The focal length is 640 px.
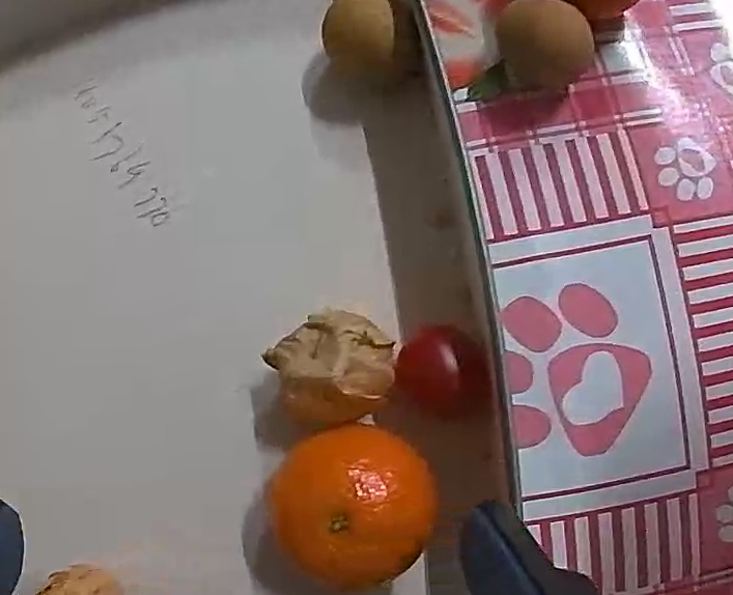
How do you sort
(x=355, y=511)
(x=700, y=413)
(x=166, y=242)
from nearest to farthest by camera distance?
(x=355, y=511), (x=700, y=413), (x=166, y=242)

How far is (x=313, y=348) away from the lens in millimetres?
143

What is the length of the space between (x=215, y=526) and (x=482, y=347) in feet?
0.28

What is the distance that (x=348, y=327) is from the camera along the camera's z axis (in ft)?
0.47

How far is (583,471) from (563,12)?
117mm

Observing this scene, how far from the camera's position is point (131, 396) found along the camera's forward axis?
0.17m

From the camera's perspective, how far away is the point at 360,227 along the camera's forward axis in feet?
0.56

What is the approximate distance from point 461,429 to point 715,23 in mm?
146

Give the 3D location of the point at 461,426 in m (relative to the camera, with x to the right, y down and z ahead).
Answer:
(0.024, 0.032, 0.157)

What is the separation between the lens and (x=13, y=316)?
182mm

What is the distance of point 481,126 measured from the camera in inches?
6.77

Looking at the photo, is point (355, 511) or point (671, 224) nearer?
point (355, 511)

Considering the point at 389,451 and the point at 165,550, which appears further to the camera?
the point at 165,550

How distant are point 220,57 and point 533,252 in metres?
0.11

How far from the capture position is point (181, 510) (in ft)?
0.55

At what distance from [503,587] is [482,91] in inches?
5.17

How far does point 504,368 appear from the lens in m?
0.13

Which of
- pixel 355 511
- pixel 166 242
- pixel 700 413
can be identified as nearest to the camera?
pixel 355 511

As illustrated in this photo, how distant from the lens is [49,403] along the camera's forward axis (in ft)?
0.58

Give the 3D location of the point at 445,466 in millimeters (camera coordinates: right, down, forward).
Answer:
(21, 42, 158)

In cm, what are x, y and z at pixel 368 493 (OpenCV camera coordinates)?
(0.1, 4.1, 13.1)

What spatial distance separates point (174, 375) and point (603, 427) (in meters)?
0.12

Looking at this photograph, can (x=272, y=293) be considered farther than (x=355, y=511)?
Yes
